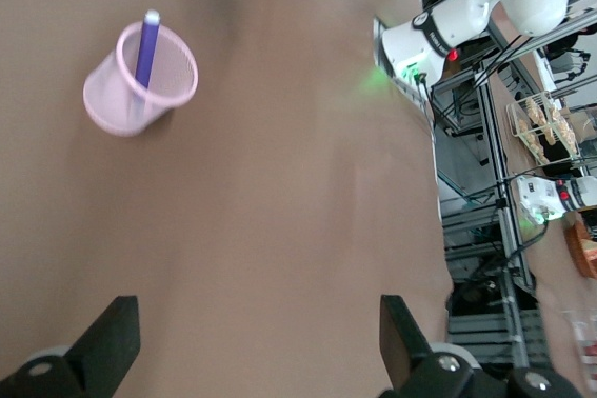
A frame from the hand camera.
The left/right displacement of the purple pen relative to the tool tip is thirteen centimetres left.
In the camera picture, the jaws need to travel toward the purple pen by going up.
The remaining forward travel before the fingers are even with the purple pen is twenty-six centimetres.
